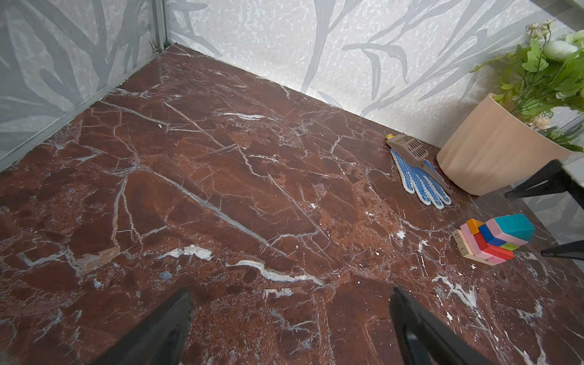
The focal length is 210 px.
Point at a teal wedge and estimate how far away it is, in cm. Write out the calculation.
Location: (513, 226)
Edges: (510, 235), (518, 213)
Apparent span = √((518 − 510)² + (235 − 213)²) = 23 px
Real span ≈ 4.2 cm
Depth = focal length × real span ÷ apparent span = 210 × 4.2 ÷ 23 = 38.3 cm
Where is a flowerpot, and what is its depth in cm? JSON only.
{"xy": [493, 151], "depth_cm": 46.7}
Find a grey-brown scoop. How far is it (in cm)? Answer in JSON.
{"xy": [408, 147], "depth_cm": 53.3}
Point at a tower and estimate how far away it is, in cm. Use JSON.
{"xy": [491, 242], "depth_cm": 36.7}
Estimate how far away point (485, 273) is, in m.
0.387
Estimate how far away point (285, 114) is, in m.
0.485
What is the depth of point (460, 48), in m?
0.524
